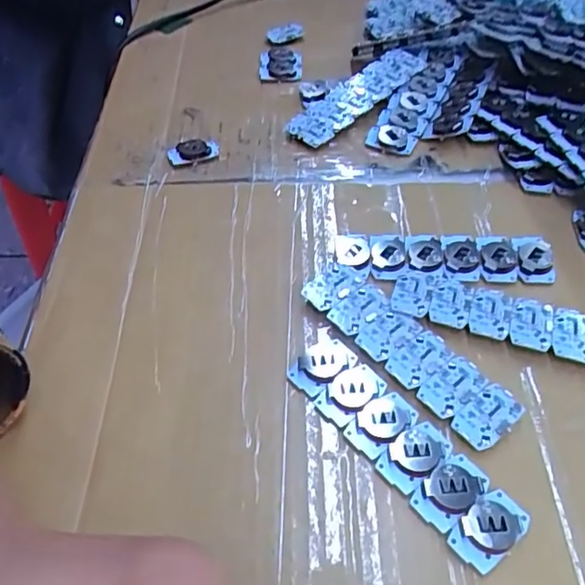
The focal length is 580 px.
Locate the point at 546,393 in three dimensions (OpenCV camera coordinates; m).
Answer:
(0.110, 0.043, 0.249)

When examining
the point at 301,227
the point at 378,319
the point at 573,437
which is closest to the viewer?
the point at 573,437

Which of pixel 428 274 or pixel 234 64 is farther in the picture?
pixel 234 64

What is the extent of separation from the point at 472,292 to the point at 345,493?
114 mm

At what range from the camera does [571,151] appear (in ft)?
1.023

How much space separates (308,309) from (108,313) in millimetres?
99

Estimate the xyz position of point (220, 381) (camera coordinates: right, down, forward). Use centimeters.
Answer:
(-3.2, 3.9, 25.4)

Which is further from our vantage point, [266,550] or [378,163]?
[378,163]

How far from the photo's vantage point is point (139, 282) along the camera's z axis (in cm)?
29.0

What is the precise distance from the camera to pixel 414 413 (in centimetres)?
23.8

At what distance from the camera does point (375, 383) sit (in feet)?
0.805

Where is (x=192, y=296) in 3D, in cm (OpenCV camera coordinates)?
(-4.9, 0.2, 28.2)

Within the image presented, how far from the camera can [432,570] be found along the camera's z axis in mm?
203

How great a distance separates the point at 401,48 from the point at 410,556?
0.329 m

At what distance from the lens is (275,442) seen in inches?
9.35

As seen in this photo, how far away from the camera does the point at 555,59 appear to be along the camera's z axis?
1.076ft

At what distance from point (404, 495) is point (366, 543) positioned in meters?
0.023

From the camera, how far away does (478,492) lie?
214 millimetres

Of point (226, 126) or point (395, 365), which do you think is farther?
point (226, 126)

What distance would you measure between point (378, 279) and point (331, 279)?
2.5 cm

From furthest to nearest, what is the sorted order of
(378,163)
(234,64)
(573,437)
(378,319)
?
1. (234,64)
2. (378,163)
3. (378,319)
4. (573,437)

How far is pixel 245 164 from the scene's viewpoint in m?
0.351

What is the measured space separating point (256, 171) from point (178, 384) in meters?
0.147
